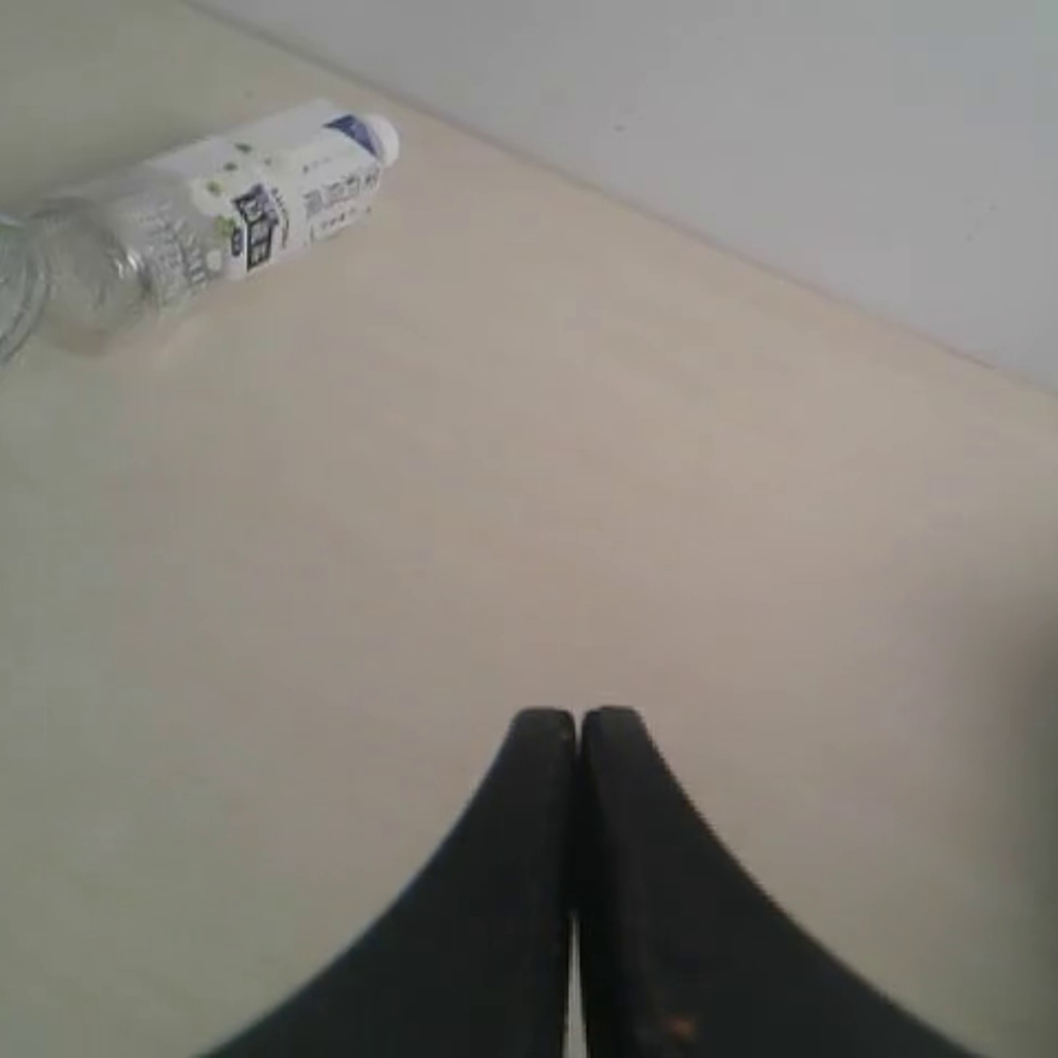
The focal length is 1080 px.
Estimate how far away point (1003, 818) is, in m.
0.44
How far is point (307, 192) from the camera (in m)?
0.49
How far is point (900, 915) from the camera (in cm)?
39.7
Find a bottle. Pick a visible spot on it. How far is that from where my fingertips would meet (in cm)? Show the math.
Where the fingertips would meet: pixel (586, 791), depth ≈ 12.0 cm
Bottle: pixel (150, 236), depth ≈ 42.6 cm
Ahead = object depth − fingertip depth = 42.6 − 12.0 = 30.6 cm
Right of the fingertips ≈ -16.6 cm
Down from the fingertips ≈ -13.1 cm
Total distance = √(ahead² + right² + down²) = √(30.6² + (-16.6)² + (-13.1)²) = 37.2 cm
